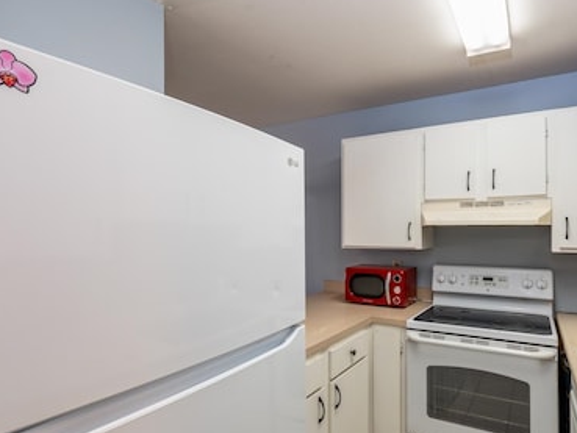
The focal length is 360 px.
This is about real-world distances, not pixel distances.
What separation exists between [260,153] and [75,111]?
0.44 m

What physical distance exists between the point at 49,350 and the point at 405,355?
163 centimetres

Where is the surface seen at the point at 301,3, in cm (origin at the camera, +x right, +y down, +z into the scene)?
(9, -87, 160)

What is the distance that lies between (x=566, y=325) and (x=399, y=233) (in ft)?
3.44

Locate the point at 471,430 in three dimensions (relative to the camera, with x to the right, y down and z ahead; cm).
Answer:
(91, 107, 153)

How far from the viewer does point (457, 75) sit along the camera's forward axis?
6.70 feet

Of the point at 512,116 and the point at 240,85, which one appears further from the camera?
the point at 240,85

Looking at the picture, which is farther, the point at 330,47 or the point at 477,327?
the point at 330,47

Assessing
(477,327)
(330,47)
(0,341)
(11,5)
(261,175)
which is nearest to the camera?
(0,341)

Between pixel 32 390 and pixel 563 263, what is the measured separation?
7.62 feet

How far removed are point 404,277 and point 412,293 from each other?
0.75 feet

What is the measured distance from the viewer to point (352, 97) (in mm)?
2522

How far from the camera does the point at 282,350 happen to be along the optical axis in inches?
41.7

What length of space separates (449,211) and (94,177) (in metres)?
1.77

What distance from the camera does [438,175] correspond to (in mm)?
2021

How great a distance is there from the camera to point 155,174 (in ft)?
2.64

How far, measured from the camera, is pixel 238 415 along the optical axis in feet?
2.98

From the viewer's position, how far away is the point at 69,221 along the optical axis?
0.69 metres

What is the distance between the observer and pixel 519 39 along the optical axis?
1614mm

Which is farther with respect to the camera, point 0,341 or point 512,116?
point 512,116

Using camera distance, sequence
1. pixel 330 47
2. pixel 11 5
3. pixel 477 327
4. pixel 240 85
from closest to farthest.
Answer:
pixel 11 5
pixel 477 327
pixel 330 47
pixel 240 85

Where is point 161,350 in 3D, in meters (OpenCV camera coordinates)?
(-0.24, 0.28, 0.79)

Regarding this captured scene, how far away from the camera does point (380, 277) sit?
2175mm
